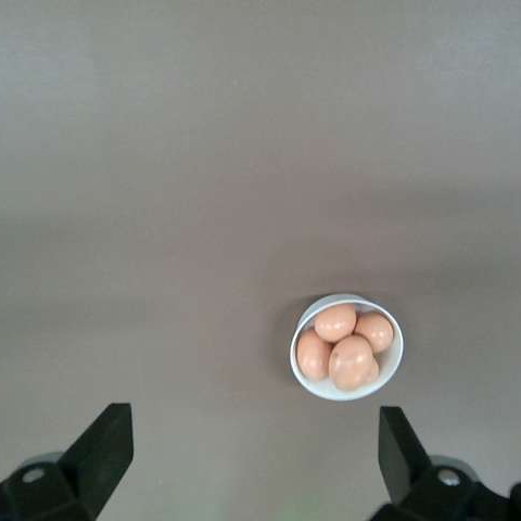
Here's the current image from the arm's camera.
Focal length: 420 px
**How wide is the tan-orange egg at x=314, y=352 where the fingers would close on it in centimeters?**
3.5 cm

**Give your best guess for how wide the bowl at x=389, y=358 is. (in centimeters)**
11.4 cm

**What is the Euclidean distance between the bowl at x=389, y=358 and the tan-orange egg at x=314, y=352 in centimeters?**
8.5 cm

